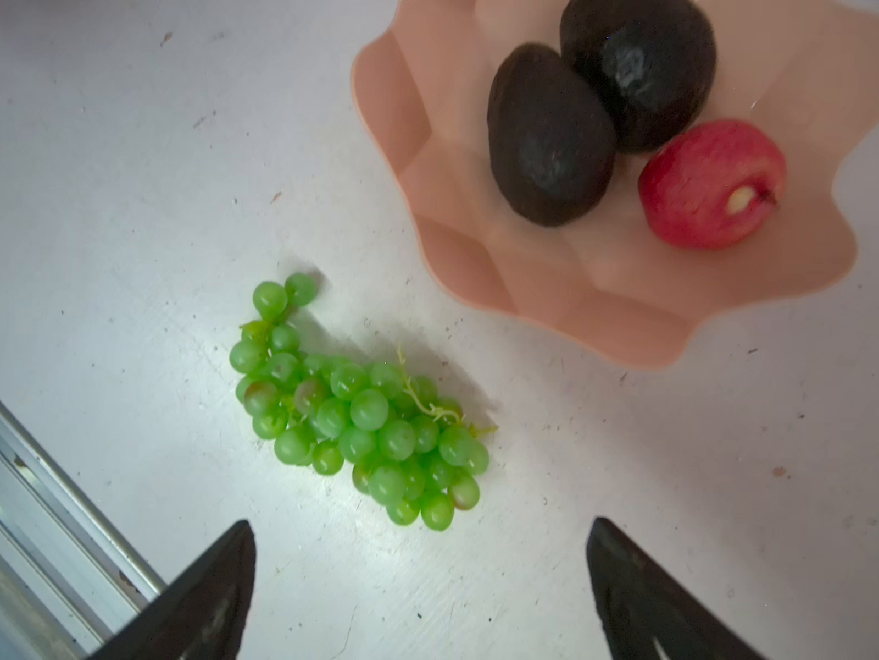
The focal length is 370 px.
planar TCP move to the red apple located at (709, 183)	right 0.131 m and up 0.066 m
sideways alignment to the aluminium rail located at (23, 457)	left 0.256 m
the peach-pink fruit bowl located at (622, 319) height off gripper centerline, wrist view	up 0.007 m
the aluminium rail located at (23, 457) depth along approach from the gripper tips	0.118 m
the peach-pink fruit bowl located at (622, 319) lateral offset from jaws	right 0.102 m
approach-axis distance from fingertips to the peach-pink fruit bowl located at (622, 319)	0.104 m
